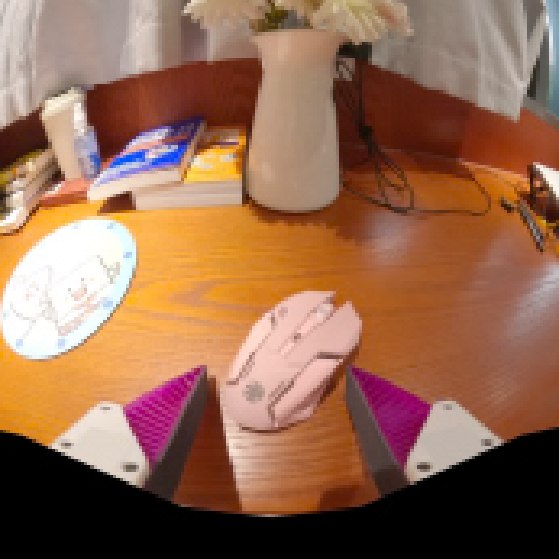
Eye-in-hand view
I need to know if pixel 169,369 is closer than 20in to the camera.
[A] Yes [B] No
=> A
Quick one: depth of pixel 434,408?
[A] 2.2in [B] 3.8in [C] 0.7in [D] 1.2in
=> B
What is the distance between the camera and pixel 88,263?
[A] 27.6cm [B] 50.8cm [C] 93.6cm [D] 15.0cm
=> A
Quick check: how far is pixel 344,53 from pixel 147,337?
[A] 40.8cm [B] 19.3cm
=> A
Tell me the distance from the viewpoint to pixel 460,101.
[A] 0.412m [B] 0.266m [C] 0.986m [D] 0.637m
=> A
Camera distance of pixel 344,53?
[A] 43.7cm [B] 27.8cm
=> B
